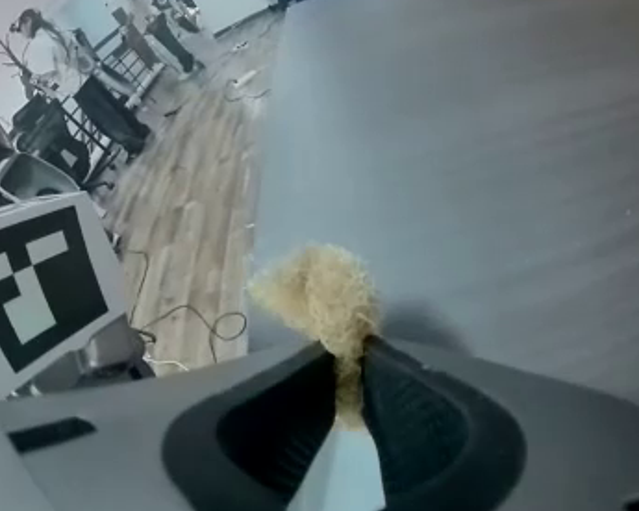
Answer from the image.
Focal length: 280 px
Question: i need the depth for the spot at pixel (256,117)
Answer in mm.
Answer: Around 1730mm.

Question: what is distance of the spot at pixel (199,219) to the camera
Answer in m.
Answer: Around 1.485m.

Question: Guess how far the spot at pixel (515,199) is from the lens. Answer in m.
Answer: Around 0.152m.

